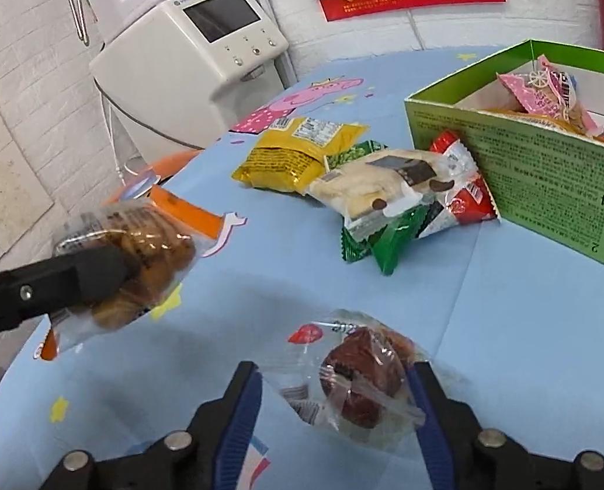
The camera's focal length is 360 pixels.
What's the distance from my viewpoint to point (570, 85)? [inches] 8.1 in
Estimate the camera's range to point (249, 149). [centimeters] 43.5 cm
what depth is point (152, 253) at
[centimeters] 12.4 cm
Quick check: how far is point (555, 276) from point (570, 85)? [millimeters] 176 mm
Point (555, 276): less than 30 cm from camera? Yes
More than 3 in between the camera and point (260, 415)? Yes
